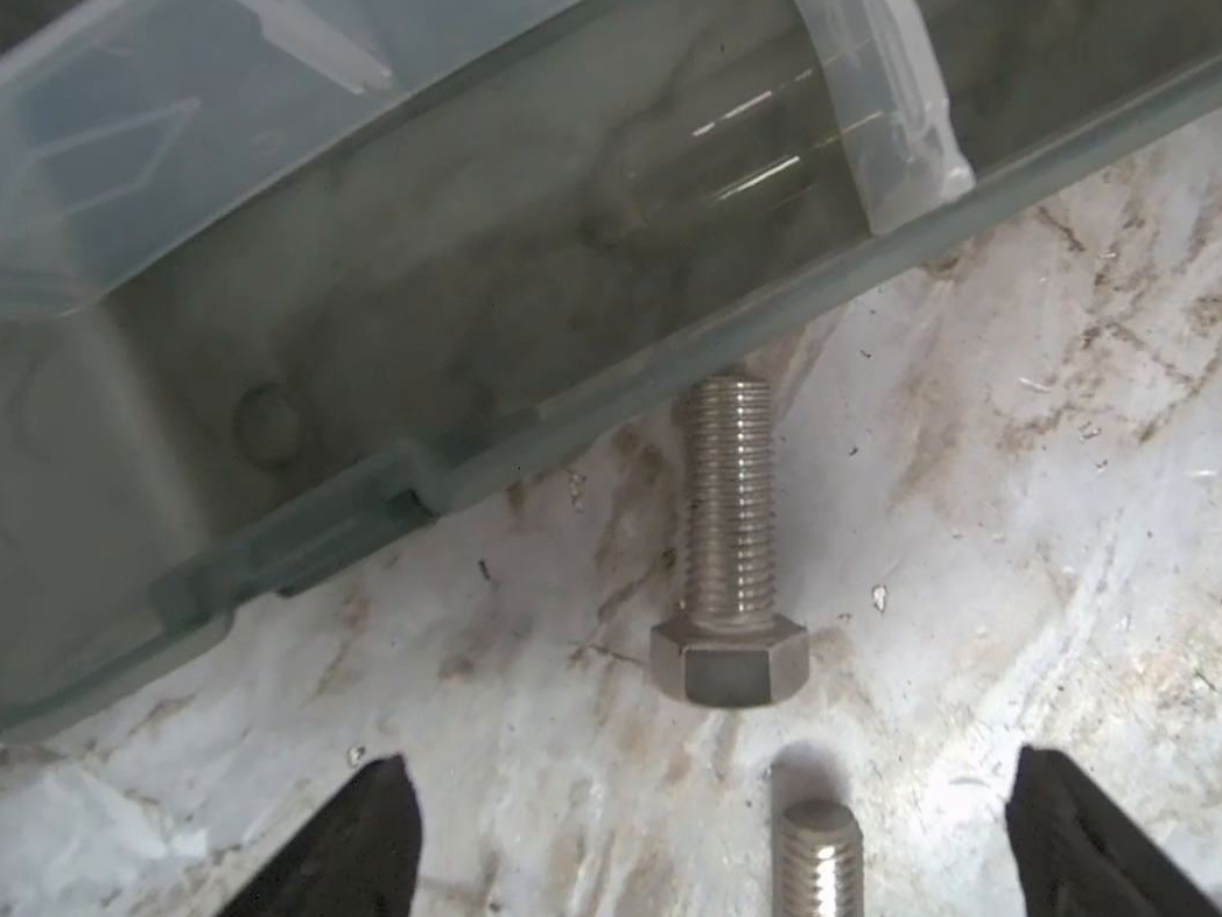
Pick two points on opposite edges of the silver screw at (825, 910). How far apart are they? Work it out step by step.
Real span ≈ 1.6 cm
Edges: (773, 912), (863, 910)
Span in the image = √((863 − 773)² + (912 − 910)²) = 90 px
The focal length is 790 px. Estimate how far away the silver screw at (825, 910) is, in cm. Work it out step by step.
Distance = focal length × real span ÷ span in the image = 790 × 1.6 ÷ 90 = 14.0 cm
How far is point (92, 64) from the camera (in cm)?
9.4
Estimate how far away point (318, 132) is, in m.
0.138
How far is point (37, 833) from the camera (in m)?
0.154
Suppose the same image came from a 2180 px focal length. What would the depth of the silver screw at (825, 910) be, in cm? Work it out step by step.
Distance = focal length × real span ÷ span in the image = 2180 × 1.6 ÷ 90 = 38.8 cm
